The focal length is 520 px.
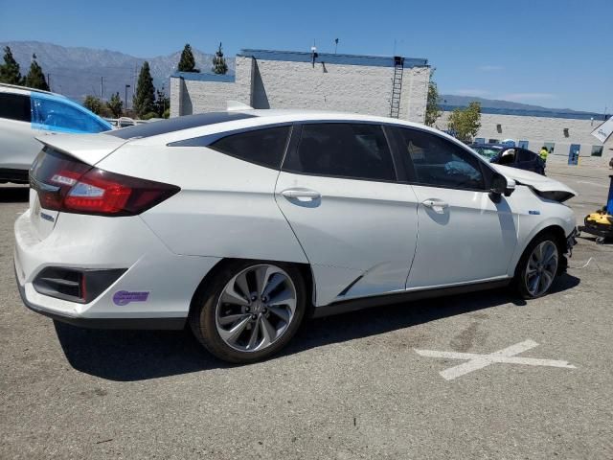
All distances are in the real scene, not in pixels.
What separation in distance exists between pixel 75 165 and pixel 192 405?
1457 millimetres

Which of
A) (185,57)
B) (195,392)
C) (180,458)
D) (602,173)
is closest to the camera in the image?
(180,458)

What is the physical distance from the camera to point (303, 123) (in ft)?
11.3

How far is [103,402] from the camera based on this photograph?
2791mm

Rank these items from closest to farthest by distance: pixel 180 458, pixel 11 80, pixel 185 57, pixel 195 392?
pixel 180 458 → pixel 195 392 → pixel 11 80 → pixel 185 57

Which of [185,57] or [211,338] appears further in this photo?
[185,57]

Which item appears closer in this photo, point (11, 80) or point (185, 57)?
point (11, 80)

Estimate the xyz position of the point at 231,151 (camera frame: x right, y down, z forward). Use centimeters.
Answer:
(-45, -46, 308)

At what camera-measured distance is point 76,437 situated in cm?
247

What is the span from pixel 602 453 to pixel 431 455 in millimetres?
913

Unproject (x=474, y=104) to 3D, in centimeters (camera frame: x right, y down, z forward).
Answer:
(1785, -1327, 5484)

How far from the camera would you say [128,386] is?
2.98 meters

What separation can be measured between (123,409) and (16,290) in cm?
216

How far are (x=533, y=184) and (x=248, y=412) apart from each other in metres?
3.54

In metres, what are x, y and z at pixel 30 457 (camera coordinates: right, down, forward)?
(-1.23, 1.01, 2.30)

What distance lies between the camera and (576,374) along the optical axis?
3537 millimetres

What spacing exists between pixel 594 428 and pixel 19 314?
390cm

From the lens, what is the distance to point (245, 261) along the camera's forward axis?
3080 mm

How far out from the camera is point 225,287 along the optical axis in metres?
3.07

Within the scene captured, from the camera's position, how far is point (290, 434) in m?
2.63

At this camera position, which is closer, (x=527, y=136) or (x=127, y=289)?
(x=127, y=289)

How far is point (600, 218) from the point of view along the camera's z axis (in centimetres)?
818

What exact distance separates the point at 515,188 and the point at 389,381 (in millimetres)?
2397
